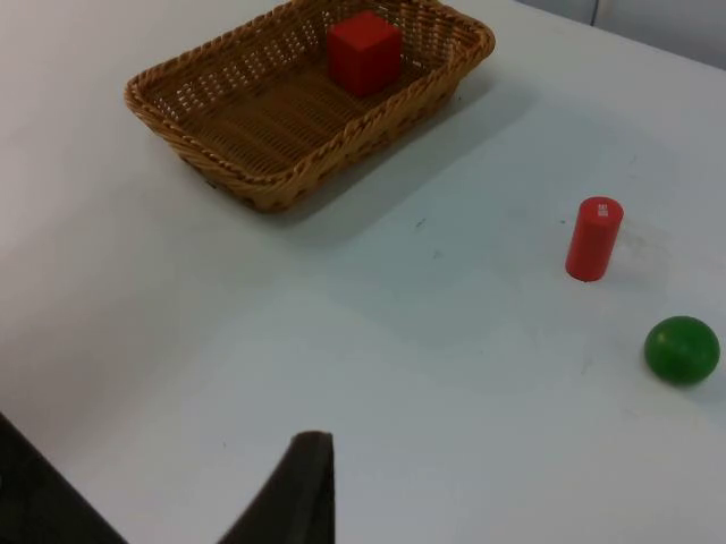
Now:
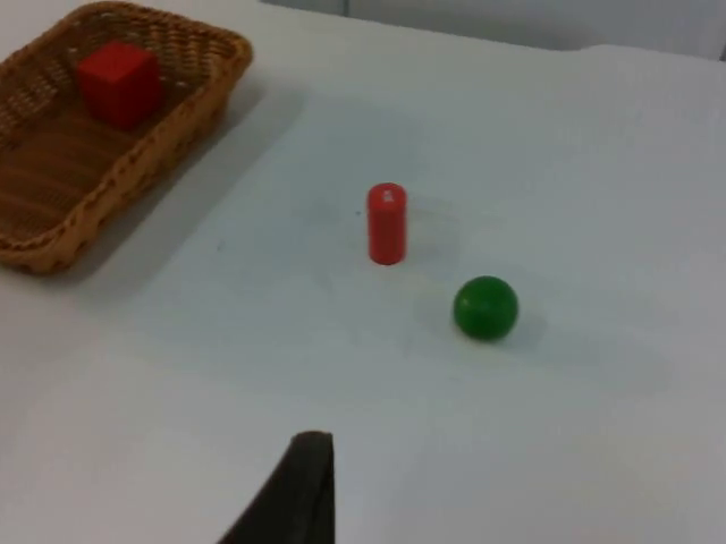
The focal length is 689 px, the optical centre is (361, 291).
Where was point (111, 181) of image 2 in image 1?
[340, 141]
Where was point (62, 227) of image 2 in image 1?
[291, 172]
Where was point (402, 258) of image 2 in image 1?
[600, 278]
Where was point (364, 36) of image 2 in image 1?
[608, 48]
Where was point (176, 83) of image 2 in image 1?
[412, 62]
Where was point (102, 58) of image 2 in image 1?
[355, 25]
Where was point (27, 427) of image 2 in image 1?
[219, 343]
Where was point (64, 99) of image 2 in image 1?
[309, 57]
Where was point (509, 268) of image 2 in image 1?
[716, 316]
